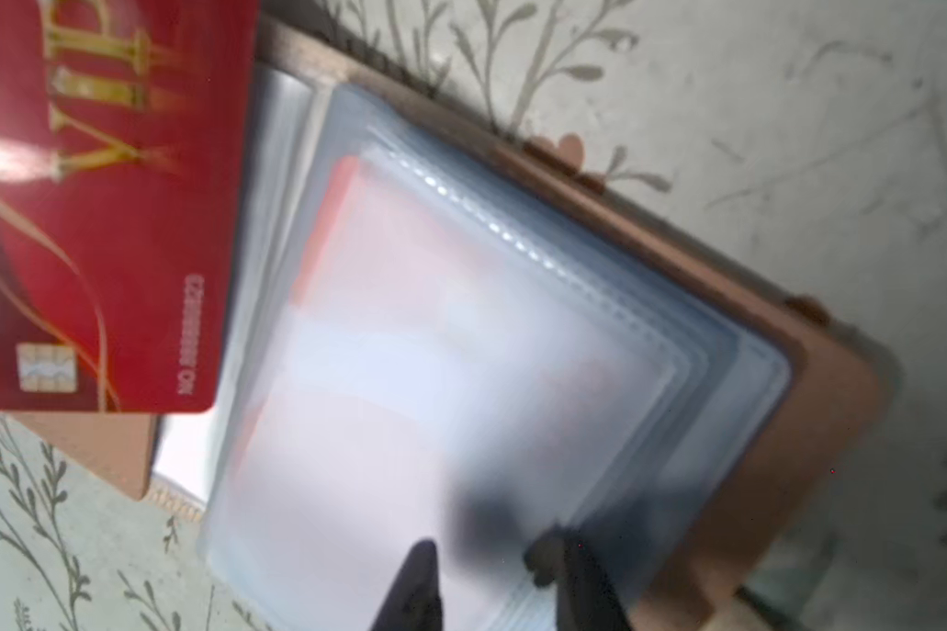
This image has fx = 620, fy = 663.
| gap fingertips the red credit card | 10.0 centimeters |
